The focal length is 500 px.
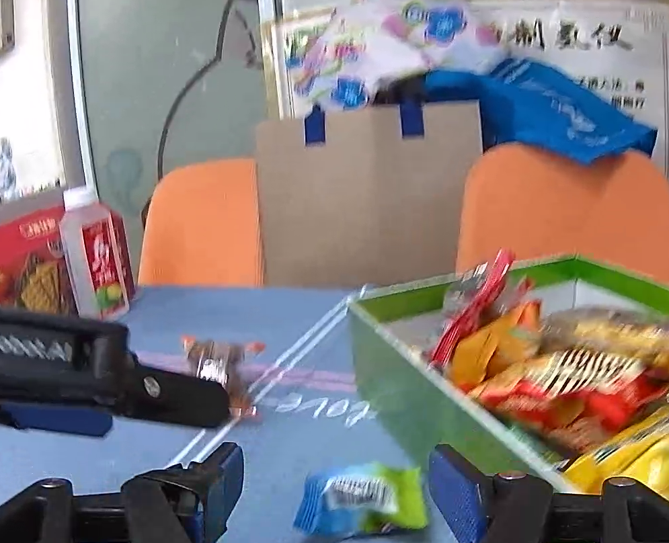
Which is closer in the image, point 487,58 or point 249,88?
point 487,58

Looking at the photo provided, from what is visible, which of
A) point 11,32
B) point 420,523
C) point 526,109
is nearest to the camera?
point 420,523

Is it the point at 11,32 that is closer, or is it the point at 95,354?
the point at 95,354

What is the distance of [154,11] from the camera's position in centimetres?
119.5

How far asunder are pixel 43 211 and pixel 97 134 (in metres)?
1.015

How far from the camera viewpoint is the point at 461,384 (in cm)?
25.0

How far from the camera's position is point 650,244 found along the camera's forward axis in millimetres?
614

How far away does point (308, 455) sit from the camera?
0.897 ft

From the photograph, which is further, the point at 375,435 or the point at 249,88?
the point at 249,88

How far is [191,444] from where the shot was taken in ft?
0.961

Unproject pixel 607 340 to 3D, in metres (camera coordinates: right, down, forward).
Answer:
(0.136, 0.031, 0.222)

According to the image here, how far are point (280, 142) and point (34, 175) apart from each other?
118.2cm

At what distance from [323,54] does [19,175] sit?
52.07 inches

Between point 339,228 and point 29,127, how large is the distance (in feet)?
4.345

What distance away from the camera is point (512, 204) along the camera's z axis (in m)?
0.694

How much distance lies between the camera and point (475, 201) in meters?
0.714

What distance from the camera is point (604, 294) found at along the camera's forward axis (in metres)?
0.346

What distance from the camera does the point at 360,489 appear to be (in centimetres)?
20.5

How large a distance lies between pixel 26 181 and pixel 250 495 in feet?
5.842

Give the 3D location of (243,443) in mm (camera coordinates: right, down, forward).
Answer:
(-56, 104, 291)

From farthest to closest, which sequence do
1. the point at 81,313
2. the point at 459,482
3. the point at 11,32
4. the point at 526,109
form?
1. the point at 11,32
2. the point at 526,109
3. the point at 81,313
4. the point at 459,482

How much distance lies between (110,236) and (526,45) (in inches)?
33.46

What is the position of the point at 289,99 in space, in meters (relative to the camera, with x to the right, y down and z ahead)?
(-0.100, -0.386, 1.071)
